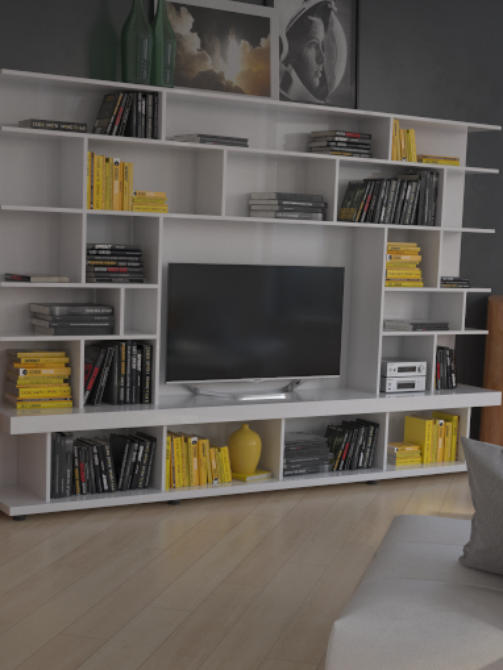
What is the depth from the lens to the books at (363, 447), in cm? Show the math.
Opposite edges: (366, 420), (363, 468)
Actual size parallel to the image plane ≈ 27.5 cm
Size in pixels = sqrt((366 - 363)^2 + (468 - 420)^2) = 48 px
Focal length ≈ 1170 px
Distance = focal length * actual size / size in pixels = 1170 * 27.5 / 48 = 670.3 cm
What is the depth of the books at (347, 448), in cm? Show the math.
Opposite edges: (349, 420), (341, 469)
Actual size parallel to the image plane ≈ 28.1 cm
Size in pixels = sqrt((349 - 341)^2 + (469 - 420)^2) = 50 px
Distance = focal length * actual size / size in pixels = 1170 * 28.1 / 50 = 657.5 cm
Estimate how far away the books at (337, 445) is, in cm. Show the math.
Opposite edges: (336, 424), (334, 471)
Actual size parallel to the image plane ≈ 26.3 cm
Size in pixels = sqrt((336 - 334)^2 + (471 - 424)^2) = 47 px
Distance = focal length * actual size / size in pixels = 1170 * 26.3 / 47 = 654.7 cm
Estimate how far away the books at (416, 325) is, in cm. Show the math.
Opposite edges: (383, 324), (448, 327)
Actual size parallel to the image plane ≈ 38.4 cm
Size in pixels = sqrt((448 - 383)^2 + (327 - 324)^2) = 65 px
Distance = focal length * actual size / size in pixels = 1170 * 38.4 / 65 = 691.2 cm
